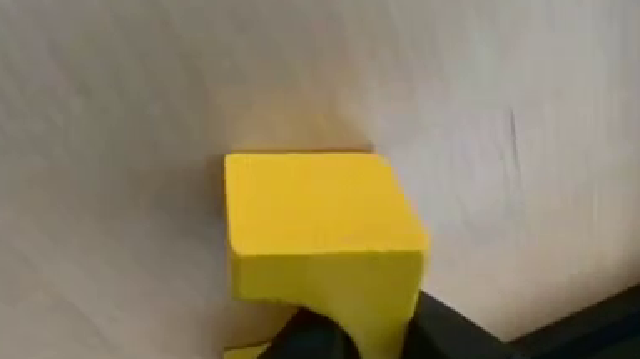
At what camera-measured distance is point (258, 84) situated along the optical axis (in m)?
0.096

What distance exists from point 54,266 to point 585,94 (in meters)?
0.112

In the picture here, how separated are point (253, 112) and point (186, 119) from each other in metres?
0.012

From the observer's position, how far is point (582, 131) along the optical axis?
11.7cm

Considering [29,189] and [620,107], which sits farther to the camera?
[620,107]

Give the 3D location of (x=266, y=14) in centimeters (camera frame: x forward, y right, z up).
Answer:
(9.0, -0.9, 2.7)

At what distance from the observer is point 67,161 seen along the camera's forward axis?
0.311ft

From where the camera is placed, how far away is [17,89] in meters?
0.087

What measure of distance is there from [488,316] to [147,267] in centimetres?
8.8

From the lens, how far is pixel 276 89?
97 mm

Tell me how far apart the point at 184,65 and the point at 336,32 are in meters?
0.026

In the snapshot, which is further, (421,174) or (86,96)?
(421,174)

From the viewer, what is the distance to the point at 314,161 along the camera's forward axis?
0.334 feet

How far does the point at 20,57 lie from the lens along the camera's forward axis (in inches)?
3.35

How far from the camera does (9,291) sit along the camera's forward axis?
0.344 ft

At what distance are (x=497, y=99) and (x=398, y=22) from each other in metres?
0.027

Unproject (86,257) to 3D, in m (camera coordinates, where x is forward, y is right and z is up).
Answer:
(0.105, -0.046, -0.015)

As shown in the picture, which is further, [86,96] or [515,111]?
[515,111]

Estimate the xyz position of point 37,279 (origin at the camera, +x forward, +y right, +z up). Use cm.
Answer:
(10.5, -5.6, -2.0)

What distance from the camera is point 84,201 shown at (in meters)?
0.099

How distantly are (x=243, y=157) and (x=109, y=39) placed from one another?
30mm
